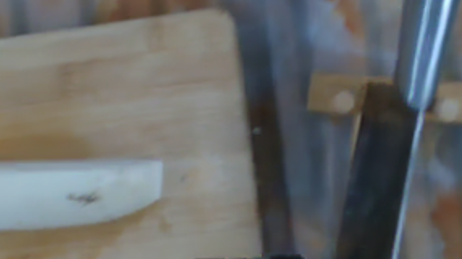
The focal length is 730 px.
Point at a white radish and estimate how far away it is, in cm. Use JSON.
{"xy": [16, 195], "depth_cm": 37.1}
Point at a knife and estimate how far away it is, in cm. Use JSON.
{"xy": [398, 101], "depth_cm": 33.2}
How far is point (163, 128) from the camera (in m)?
0.401
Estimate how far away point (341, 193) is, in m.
0.415
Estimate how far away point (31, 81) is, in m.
0.405
